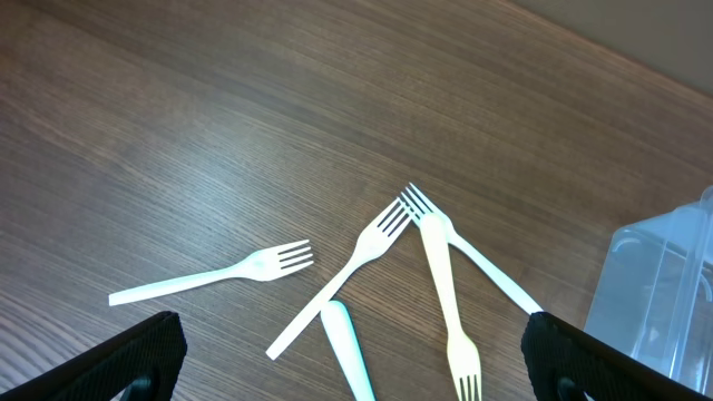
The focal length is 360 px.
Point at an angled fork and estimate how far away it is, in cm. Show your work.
Location: (269, 265)
Edge pixels: (110, 301), (313, 254)
Apparent size = √((313 − 110)² + (301 − 254)²) = 208 px
Physical size ≈ 16.8 cm
Depth = focal length × physical size / apparent size = 360 × 16.8 / 208 = 29.1 cm
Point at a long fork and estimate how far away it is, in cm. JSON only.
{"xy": [382, 232], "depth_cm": 32.7}
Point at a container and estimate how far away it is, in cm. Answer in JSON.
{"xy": [650, 318], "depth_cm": 26.2}
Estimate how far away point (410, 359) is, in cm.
30.1
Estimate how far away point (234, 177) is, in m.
0.331
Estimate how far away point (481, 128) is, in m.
0.371
